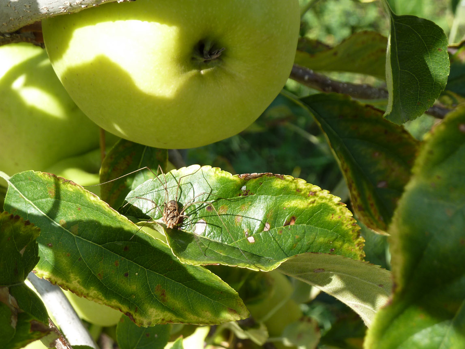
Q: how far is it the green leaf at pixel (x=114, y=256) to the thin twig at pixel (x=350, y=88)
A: 163 mm.
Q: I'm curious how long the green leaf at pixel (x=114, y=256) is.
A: 75 mm.
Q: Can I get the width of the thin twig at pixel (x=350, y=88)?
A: 5 mm.
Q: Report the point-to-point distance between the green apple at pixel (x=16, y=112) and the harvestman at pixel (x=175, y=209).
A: 72 mm.
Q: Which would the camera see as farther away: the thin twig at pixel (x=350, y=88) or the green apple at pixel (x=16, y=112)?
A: The thin twig.
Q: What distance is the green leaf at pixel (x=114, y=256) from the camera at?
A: 195 mm.
